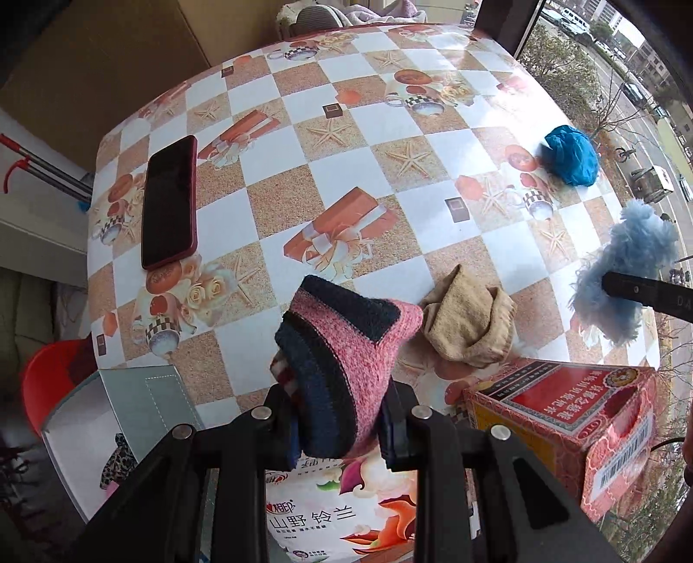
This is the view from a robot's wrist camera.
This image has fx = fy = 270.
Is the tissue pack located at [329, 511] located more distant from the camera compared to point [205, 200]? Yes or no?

no

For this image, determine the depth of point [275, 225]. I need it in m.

approximately 0.234 m

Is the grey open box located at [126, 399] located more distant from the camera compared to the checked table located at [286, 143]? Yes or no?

no

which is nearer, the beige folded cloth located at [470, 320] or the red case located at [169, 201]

the beige folded cloth

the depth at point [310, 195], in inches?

approximately 9.3 in

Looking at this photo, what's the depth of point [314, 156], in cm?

approximately 24.3 cm

